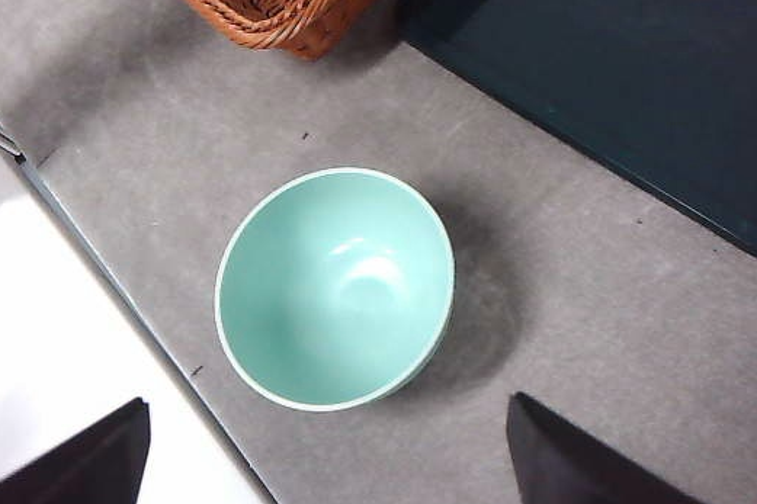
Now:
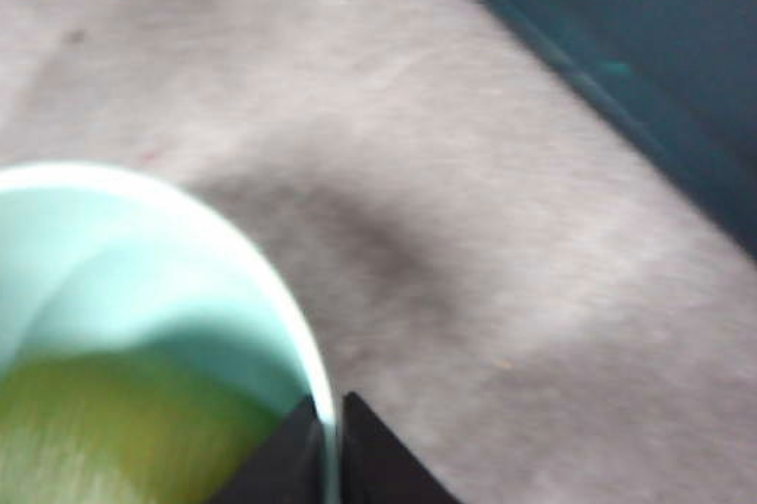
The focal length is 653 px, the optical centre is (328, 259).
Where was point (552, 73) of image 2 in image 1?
[524, 119]
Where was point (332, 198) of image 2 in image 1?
[432, 182]
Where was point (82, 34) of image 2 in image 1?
[307, 134]
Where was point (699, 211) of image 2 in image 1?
[592, 160]
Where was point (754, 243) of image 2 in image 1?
[613, 166]
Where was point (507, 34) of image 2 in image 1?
[503, 107]
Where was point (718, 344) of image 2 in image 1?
[608, 210]
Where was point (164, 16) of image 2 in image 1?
[348, 121]
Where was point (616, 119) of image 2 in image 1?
[552, 130]
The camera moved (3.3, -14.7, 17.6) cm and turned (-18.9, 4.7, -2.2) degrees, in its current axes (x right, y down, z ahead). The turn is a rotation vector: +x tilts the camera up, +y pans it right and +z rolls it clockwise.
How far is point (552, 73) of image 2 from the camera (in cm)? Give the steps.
Match in image 1: (524, 119)
Lens distortion: small
Without the rotation = (524, 119) rotated by (18.9, -4.7, 2.2) degrees = (499, -119)
Parallax in y = -119 - 73 = -192 px
Pixels from centre = -119 - 259 = -378 px
Depth = (focal length * move down - pixels from centre * move ahead) / parallax = (653 * (-14.7) - (-378) * 17.6) / (-192) = (-9599.1 - (-6652.8)) / (-192) = -2946.3 / (-192) = 15.3 cm
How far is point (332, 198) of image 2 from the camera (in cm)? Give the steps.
Match in image 1: (432, 182)
Lens distortion: small
Without the rotation = (432, 182) rotated by (18.9, -4.7, 2.2) degrees = (392, -49)
Parallax in y = -49 - 198 = -247 px
Pixels from centre = -49 - 259 = -308 px
Depth = (focal length * move down - pixels from centre * move ahead) / parallax = (653 * (-14.7) - (-308) * 17.6) / (-247) = (-9599.1 - (-5420.8)) / (-247) = -4178.3 / (-247) = 16.9 cm
